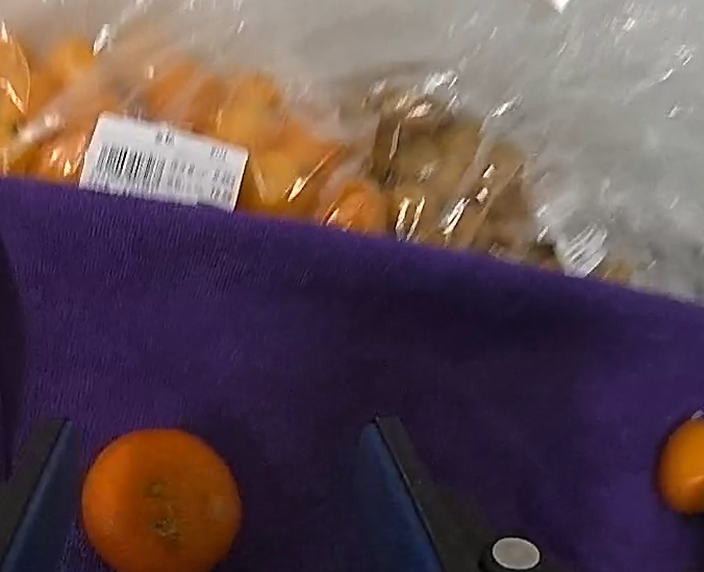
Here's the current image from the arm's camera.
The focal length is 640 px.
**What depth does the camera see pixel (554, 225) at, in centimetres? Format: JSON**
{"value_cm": 25.4}

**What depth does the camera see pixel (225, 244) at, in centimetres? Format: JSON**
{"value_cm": 19.7}

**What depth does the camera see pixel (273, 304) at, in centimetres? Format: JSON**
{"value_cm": 20.8}

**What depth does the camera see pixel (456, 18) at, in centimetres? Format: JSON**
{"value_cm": 26.2}

